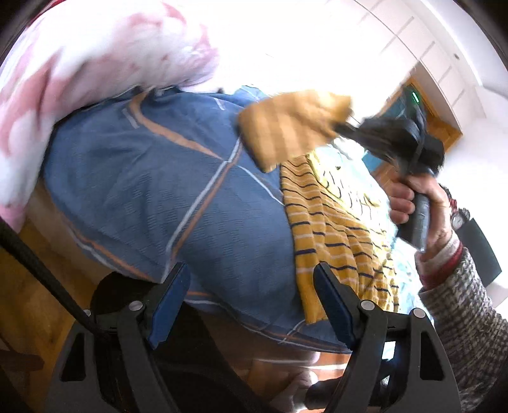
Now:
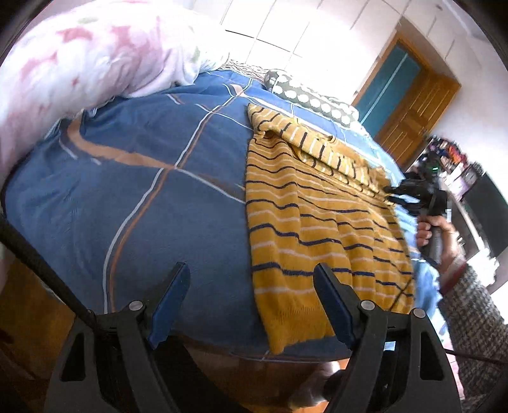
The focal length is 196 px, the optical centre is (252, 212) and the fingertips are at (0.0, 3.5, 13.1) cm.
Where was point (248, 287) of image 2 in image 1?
[292, 266]
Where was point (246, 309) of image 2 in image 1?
[290, 284]
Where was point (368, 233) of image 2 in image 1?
[368, 247]
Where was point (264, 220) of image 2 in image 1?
[303, 218]
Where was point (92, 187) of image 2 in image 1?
[159, 159]
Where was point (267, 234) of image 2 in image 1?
[307, 228]
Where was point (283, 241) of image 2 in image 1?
[315, 237]
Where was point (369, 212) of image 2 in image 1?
[369, 232]
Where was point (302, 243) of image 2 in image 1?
[325, 244]
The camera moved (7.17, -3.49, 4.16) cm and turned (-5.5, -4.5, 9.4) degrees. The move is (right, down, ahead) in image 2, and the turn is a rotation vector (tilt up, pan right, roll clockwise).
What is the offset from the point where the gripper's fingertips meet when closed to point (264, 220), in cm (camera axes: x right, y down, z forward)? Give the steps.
In image 1: (303, 218)
Lens distortion: small
With the camera's turn undone = (303, 218) rotated by (5.5, 4.5, -9.4) degrees = (319, 189)
Disparity in x = 319 - 264 = 55 px
Pixels from centre = 319 - 252 = 67 px
Depth = (focal length * move right - pixels from centre * move ahead) / disparity = (196 * 7.17 - 67 * 4.16) / 55 = (1405.32 - 278.72) / 55 = 1126.6 / 55 = 20.5 cm
Right of the camera = (x - centre x) * depth / focal length = (264 - 252) * 20.5 / 196 = 1.3 cm
Down from the camera = (y - centre y) * depth / focal length = (220 - 212) * 20.5 / 196 = 0.8 cm
Offset = (right, down, depth) - fingertips = (1.3, 0.8, 20.5) - (0.0, 3.5, 13.1) = (1.3, -2.7, 7.4) cm
Would closing now pinch that exact spot? no
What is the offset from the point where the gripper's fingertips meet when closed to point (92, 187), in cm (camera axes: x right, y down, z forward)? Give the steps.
In image 1: (159, 159)
Lens distortion: too large to triangulate
Depth ~ 14.3 cm
Right of the camera ~ -15.7 cm
Down from the camera ~ -2.5 cm
Offset = (right, down, depth) - fingertips = (-15.7, -2.5, 14.3) - (0.0, 3.5, 13.1) = (-15.7, -6.0, 1.2) cm
Would closing now pinch that exact spot? no
